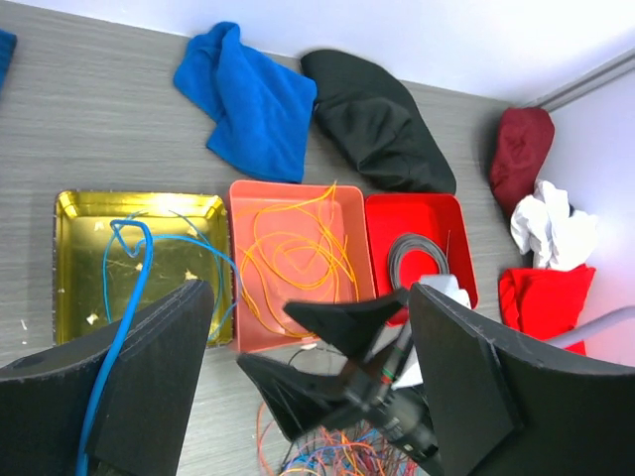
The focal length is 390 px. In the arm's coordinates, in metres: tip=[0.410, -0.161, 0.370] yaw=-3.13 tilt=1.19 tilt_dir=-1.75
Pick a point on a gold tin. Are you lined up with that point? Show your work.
Gold tin: at (69, 208)
Spot straight below the gripper: (181, 327)
Offset right in the image ~ -0.128 m
Offset up in the image ~ 0.118 m
Image right, in the arm's axes = (cos(yaw), sin(yaw)) = (cos(-3.13), sin(-3.13)) = (-1.000, -0.012)
Image up, in the arm's axes = (-sin(yaw), cos(yaw)) = (0.012, -1.000)
Move = offset right * image right + offset up * image up = -0.128 * (-1.000, -0.012) + 0.118 * (0.012, -1.000) = (0.129, -0.116) m
Goal = tip + move = (0.410, -0.161) + (0.129, -0.116) = (0.539, -0.277) m
Length of the move = sqrt(0.129**2 + (-0.116)**2) = 0.173 m
Lined up (within 0.02 m)? 0.173 >= 0.02, so no
